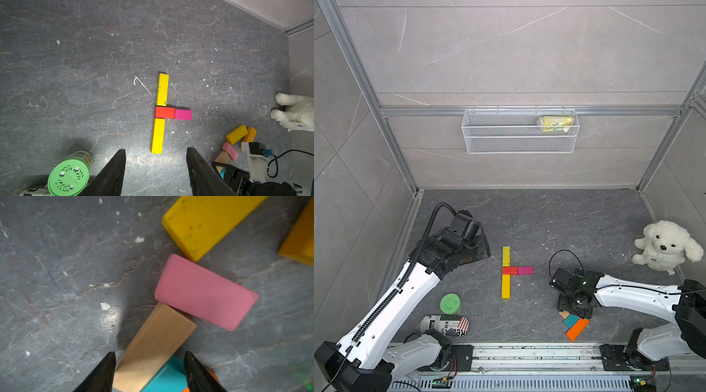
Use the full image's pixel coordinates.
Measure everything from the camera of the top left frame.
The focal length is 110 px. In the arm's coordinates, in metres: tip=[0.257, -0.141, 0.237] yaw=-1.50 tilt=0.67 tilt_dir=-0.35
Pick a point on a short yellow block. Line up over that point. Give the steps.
Short yellow block: at (236, 134)
Going straight down, the gripper lands at: (131, 124)
Error right in the picture ≈ 0.362 m
Error up in the picture ≈ -0.046 m
Picture right, in the arm's axes = (cos(yaw), sin(yaw)) = (cos(-1.50), sin(-1.50)) = (0.071, -0.997)
Picture up, in the arm's axes = (-sin(yaw), cos(yaw)) = (0.997, 0.071)
Move = error right * picture right + error up * picture up = 0.362 * (0.071, -0.997) + (-0.046) * (0.997, 0.071) = (-0.020, -0.364) m
Target = tip + move = (0.257, -0.141) + (-0.020, -0.364) = (0.237, -0.505) m
Distance to move = sqrt((-0.020)^2 + (-0.364)^2) = 0.365 m
Lined up before the move (within 0.02 m)? 0.365 >= 0.02, so no
